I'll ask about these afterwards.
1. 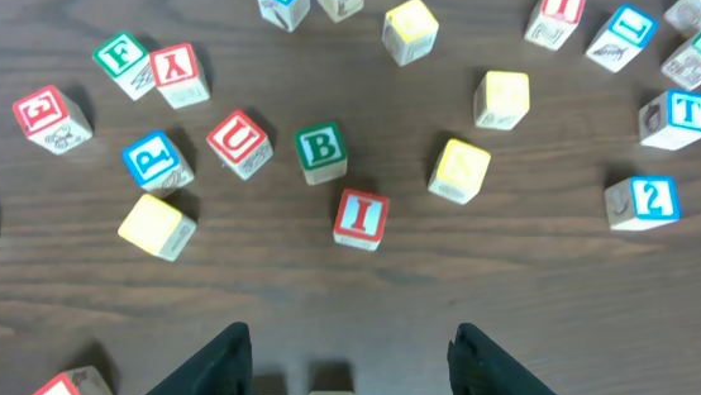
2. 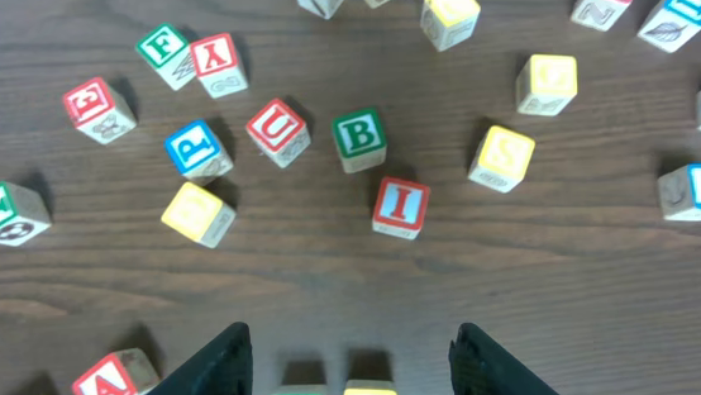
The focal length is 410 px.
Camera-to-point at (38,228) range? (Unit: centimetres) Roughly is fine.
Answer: 29 cm
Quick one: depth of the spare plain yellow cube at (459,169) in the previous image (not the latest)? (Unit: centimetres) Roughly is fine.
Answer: 27 cm
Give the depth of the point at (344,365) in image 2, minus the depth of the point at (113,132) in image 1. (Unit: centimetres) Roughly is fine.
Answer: -4 cm
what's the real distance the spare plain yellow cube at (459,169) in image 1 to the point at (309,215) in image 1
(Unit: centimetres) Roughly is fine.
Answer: 11 cm
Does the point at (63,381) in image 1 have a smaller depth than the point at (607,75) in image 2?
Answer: yes
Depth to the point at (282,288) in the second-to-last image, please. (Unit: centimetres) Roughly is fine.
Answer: 28 cm
